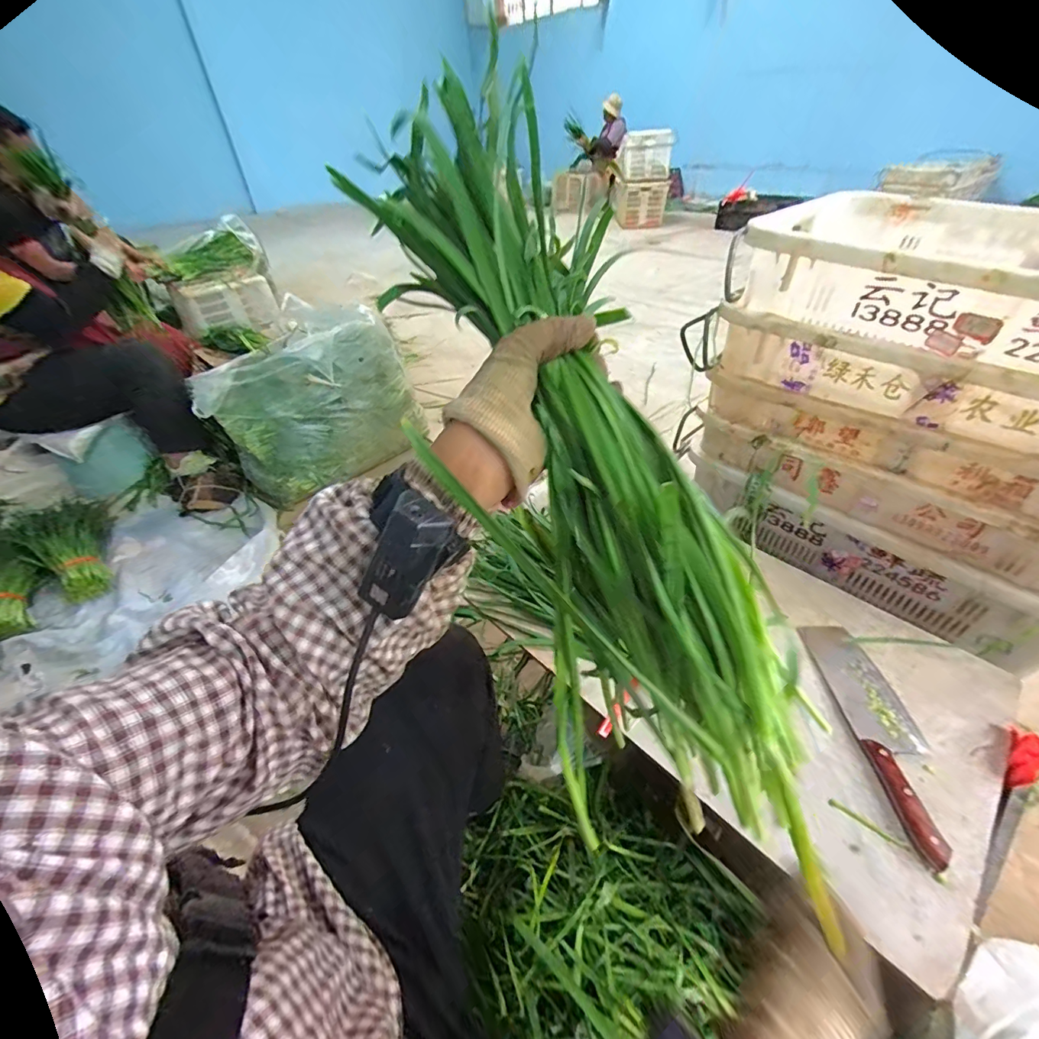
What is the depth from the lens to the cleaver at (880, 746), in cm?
54.0
